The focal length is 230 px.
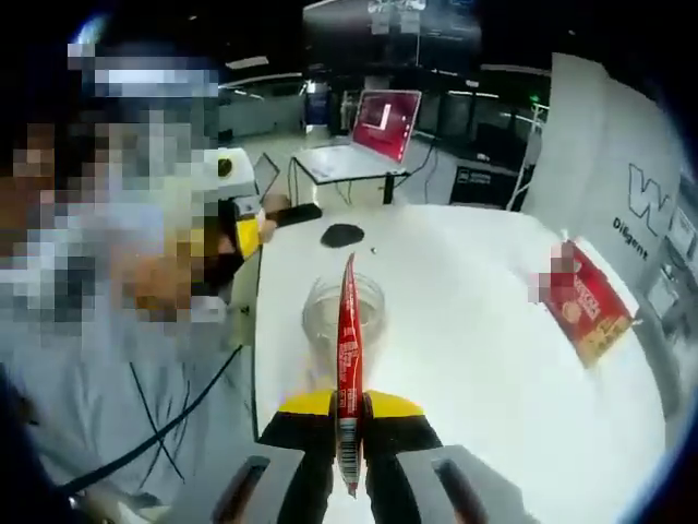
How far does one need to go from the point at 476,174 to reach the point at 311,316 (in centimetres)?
240.7

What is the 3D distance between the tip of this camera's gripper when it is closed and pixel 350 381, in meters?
0.024

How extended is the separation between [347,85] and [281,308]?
17.679ft

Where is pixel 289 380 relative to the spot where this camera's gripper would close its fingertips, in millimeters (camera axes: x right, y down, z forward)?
(-95, 79, 160)

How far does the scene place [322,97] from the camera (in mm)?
3774

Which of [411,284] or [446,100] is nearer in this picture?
[411,284]

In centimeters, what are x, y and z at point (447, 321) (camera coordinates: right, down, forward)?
(16.9, 6.9, 37.6)

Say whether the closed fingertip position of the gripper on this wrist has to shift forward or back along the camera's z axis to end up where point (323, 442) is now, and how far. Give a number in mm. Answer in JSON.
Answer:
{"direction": "back", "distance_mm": 62}

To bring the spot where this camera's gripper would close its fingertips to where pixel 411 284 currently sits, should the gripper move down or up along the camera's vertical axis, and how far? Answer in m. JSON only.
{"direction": "up", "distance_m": 0.051}

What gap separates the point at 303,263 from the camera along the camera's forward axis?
1.533 feet

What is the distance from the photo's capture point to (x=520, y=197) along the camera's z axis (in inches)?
77.25

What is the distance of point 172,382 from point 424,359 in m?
0.417

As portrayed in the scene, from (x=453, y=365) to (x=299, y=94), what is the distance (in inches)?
214.77

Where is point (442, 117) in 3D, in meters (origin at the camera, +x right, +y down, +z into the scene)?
(1.842, -3.331, 3.502)

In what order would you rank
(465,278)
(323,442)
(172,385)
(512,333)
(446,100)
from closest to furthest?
(323,442) < (172,385) < (512,333) < (465,278) < (446,100)

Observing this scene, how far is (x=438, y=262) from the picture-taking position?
0.496m

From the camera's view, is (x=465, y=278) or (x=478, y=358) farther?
(x=465, y=278)

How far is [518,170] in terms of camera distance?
1938mm

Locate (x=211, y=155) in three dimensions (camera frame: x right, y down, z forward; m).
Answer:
(-0.166, -0.151, 0.206)

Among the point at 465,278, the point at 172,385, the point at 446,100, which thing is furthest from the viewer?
the point at 446,100

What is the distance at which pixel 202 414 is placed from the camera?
0.953ft

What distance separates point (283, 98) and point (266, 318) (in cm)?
530.4

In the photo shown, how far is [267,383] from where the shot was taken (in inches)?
11.05

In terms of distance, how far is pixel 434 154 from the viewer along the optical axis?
6.670 feet

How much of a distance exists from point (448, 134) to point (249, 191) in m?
4.738

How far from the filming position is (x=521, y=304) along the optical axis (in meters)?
0.412

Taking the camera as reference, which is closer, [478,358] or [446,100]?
[478,358]
